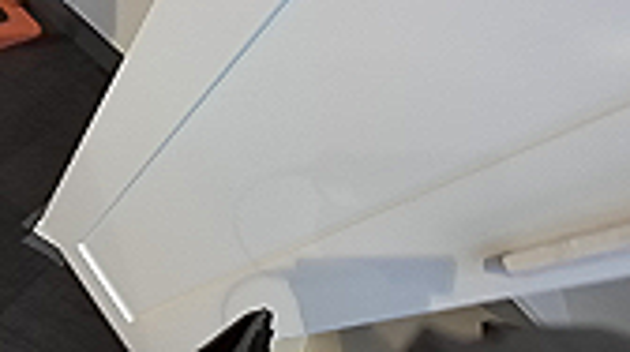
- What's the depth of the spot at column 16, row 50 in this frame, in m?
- 0.929 m
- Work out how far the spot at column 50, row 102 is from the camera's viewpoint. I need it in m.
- 0.928 m
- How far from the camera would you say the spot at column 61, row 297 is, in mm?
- 769 mm
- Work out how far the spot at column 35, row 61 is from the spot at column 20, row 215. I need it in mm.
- 468 mm
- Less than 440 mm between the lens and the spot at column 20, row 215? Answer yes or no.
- No
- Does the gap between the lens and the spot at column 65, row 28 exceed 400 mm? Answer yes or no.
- Yes
